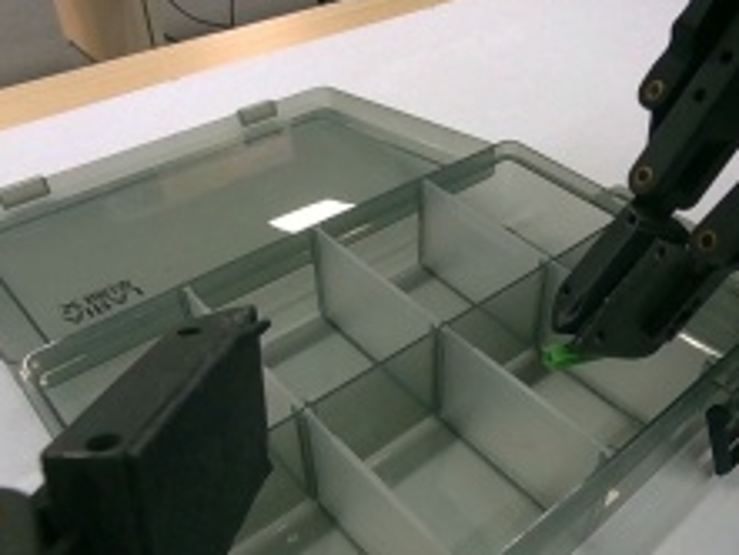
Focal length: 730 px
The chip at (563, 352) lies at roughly 194 mm from the camera.
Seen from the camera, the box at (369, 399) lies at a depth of 207 mm.
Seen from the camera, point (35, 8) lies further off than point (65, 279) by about 2212 mm.
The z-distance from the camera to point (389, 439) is 227 mm.
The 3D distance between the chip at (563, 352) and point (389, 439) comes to 64 mm.
